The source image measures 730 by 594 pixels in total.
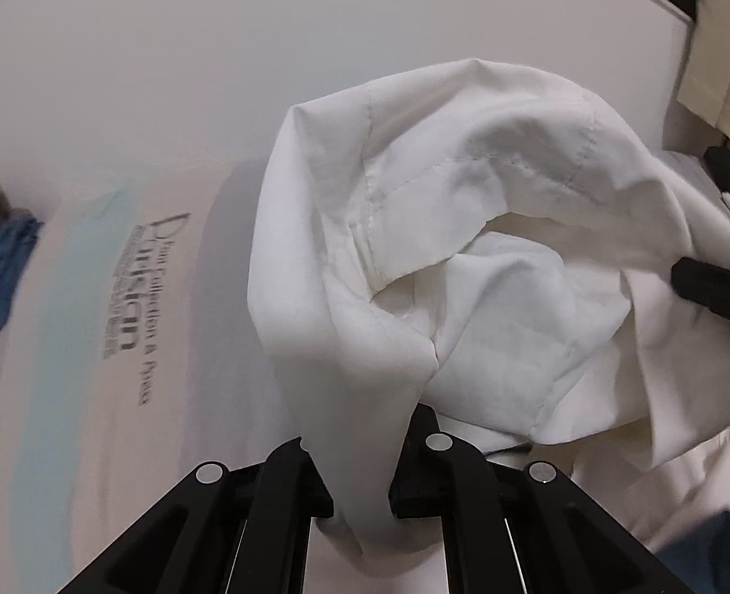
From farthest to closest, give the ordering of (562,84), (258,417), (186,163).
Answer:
(186,163), (258,417), (562,84)

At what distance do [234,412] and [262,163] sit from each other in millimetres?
362

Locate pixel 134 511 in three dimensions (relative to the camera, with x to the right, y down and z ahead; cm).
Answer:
(-19.6, 18.1, 19.0)

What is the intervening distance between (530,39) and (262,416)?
616 millimetres

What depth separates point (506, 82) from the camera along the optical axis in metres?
0.089

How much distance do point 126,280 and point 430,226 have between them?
0.395 m

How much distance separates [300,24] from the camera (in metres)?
0.339

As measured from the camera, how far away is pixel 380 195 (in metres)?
0.106

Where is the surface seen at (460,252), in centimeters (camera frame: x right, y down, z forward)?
(3.1, -1.4, 10.5)

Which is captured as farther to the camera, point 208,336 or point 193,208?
point 193,208

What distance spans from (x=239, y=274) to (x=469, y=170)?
28.8 cm

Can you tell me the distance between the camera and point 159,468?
0.218 meters

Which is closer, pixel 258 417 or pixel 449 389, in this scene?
pixel 449 389

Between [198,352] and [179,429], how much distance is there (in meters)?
0.075

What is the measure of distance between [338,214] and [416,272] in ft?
0.102

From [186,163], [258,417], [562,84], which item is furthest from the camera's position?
[186,163]

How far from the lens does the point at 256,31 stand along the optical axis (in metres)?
0.336

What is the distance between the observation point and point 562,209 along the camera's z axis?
100mm

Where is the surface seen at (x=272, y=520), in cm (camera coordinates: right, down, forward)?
(-1.7, 4.1, 5.0)

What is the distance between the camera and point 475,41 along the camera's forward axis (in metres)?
0.374

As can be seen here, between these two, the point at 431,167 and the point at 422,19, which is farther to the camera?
the point at 422,19

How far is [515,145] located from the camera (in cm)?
9.4

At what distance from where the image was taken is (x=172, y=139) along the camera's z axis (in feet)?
1.419
